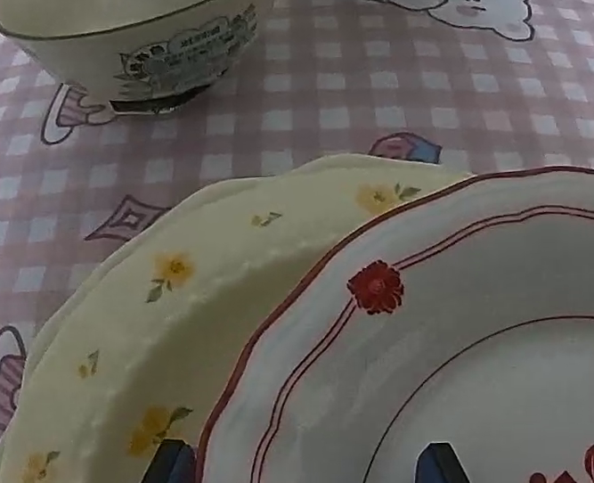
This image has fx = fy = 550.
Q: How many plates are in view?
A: Two plates
Q: What distance separates pixel (466, 5) from the camera (cm)? Return JSON.
A: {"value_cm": 28.1}
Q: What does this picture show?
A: A red-rimmed white plate overlaps a pale yellow floral plate on a pink and white checked cloth, with part of a bowl or cup at the upper left.
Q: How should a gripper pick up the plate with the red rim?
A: Grip it gently by the rim and keep it level so it doesn't slip or chip.
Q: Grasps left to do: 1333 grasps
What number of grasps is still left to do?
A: There are 1333 grasps left to do.
Q: From this vantage point, how far off is the white plate at (557, 419) (cm)? Return JSON.
A: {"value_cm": 12.0}
Q: Can you estimate how far pixel (150, 278) is from pixel (217, 364) (cm)? Return JSON.
A: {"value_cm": 3.0}
